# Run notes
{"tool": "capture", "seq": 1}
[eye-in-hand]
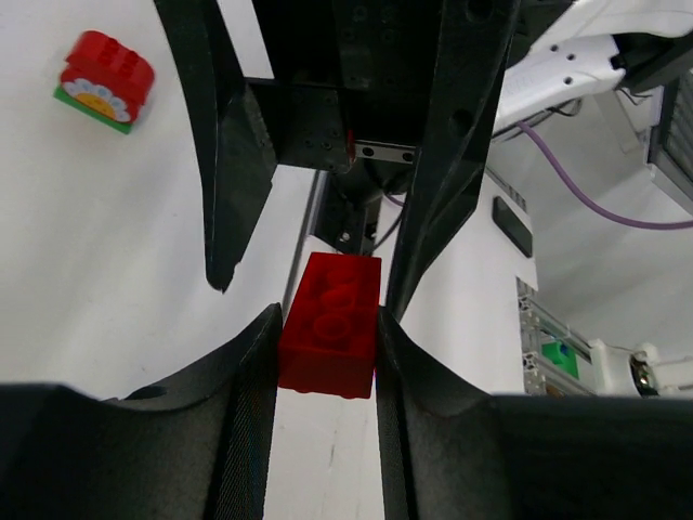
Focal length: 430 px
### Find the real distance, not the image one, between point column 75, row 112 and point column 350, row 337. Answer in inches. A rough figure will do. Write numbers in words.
Fifteen inches

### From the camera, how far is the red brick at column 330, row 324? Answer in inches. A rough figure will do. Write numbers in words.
Five inches

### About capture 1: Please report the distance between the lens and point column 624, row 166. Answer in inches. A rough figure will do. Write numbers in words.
Thirty-eight inches

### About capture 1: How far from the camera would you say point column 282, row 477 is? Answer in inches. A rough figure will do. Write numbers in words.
Fifteen inches

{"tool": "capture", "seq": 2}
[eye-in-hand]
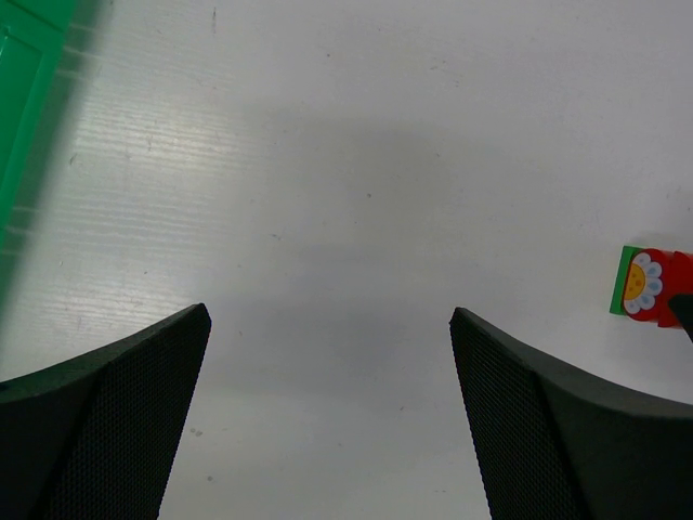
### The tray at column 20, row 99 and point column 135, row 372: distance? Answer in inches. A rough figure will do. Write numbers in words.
Nine inches

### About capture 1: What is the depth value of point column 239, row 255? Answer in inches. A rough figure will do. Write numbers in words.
Eight inches

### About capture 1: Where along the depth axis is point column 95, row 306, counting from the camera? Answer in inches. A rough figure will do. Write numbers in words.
Thirteen inches

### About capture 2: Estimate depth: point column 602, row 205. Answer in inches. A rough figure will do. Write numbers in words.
Fifteen inches

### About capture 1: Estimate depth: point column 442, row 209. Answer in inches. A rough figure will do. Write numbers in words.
Six inches

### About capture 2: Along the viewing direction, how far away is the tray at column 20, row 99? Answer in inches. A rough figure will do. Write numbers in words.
Nine inches

